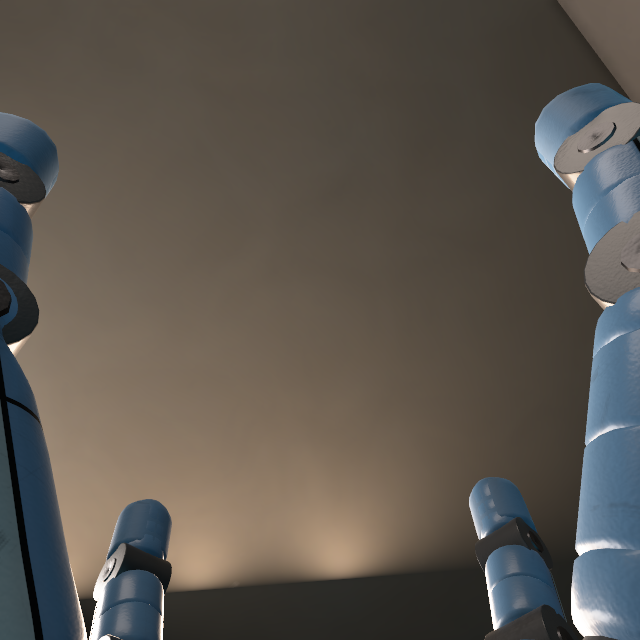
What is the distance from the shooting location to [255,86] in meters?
1.381

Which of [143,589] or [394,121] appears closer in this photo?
[143,589]

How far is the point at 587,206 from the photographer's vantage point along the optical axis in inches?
3.06

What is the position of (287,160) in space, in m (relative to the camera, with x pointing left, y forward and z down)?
(0.094, 1.383, -0.460)

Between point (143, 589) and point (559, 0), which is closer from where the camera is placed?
point (143, 589)

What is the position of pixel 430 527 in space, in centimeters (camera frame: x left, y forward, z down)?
(-32.0, 138.7, 60.0)

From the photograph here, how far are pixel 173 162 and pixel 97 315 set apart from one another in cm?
48.1

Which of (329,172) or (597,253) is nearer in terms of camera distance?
(597,253)

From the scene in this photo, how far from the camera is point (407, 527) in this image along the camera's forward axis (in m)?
1.383

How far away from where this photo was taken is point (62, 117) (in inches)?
52.91

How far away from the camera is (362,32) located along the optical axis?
140.5 centimetres

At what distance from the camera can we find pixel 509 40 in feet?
4.705

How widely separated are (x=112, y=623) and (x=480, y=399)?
139.5cm

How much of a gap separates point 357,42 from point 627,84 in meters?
0.817

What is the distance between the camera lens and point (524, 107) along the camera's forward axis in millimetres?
1433

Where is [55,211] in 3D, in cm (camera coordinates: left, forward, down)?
(73.8, 133.7, -30.3)

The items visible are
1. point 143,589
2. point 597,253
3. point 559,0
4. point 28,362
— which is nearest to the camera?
point 597,253

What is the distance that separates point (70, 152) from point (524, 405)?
149.0 cm

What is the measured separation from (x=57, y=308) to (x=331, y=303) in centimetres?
76.4

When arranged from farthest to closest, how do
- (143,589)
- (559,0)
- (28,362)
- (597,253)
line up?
(559,0) → (28,362) → (143,589) → (597,253)

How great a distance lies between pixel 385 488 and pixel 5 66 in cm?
160.0

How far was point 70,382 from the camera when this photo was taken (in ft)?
4.363

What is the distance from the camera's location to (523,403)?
4.636ft
